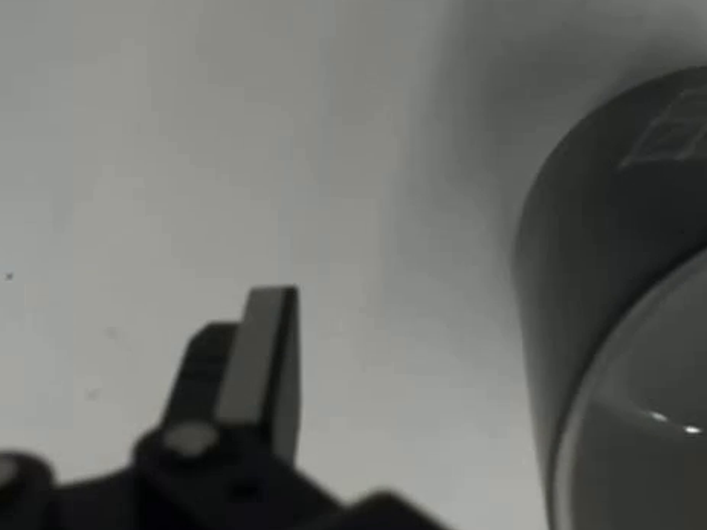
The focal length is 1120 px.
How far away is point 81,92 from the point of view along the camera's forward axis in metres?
0.244

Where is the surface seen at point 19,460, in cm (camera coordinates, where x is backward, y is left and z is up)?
(-11.1, 3.2, -1.9)

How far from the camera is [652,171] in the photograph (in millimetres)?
174

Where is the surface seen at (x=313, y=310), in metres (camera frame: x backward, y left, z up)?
(-0.254, 0.009, -0.010)

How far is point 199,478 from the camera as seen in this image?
110mm

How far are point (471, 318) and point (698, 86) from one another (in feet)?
0.238

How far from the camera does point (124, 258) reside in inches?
10.03

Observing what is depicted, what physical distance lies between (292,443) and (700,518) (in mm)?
110

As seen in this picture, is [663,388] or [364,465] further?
[364,465]

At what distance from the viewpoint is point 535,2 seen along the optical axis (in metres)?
0.227

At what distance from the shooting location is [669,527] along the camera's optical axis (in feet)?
0.678

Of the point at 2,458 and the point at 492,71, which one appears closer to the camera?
the point at 2,458

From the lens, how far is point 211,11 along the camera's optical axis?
0.770ft

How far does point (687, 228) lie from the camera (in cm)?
14.9

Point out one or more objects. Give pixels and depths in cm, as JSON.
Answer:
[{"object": "mug", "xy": [635, 211], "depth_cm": 16.8}]

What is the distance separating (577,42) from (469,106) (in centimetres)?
2.6

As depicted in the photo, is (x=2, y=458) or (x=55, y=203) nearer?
(x=2, y=458)

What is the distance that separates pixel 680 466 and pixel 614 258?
8.5cm
